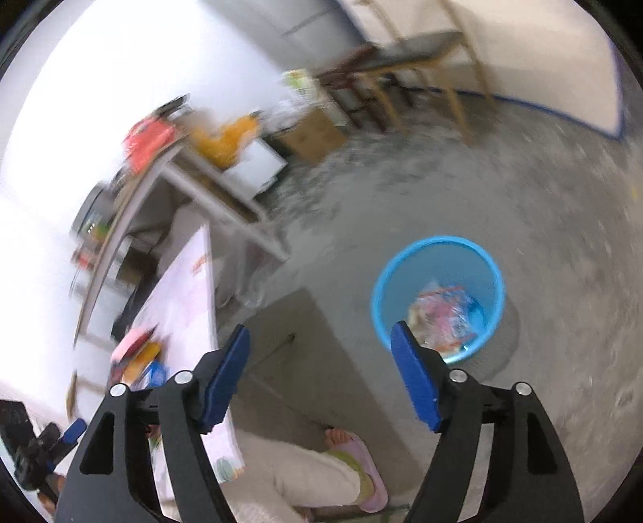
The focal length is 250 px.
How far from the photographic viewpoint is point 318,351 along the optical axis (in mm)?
771

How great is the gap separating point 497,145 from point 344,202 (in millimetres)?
708

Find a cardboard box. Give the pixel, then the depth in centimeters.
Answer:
(314,133), 127.8 centimeters

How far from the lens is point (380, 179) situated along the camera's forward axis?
0.99m

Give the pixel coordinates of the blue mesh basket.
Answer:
(382, 290)

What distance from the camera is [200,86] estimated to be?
144.5cm

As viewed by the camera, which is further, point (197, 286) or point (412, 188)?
point (412, 188)

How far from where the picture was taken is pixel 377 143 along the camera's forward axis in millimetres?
1145

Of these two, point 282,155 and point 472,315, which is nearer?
point 472,315

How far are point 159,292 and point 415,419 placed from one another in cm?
76.3

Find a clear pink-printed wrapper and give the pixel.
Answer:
(442, 318)

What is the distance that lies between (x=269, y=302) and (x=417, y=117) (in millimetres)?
1176

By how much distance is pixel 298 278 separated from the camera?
1013 millimetres

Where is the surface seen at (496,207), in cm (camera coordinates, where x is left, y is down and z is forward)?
(-53.3, -17.8, 59.1)

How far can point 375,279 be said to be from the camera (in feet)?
2.52

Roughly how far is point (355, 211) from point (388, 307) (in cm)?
59.6

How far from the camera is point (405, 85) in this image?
1173 mm

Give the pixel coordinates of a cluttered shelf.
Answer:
(193,181)

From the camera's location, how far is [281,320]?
37.59 inches

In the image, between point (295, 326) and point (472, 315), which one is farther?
point (295, 326)

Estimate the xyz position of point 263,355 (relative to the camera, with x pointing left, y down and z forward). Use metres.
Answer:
(0.221, 0.350, 0.924)
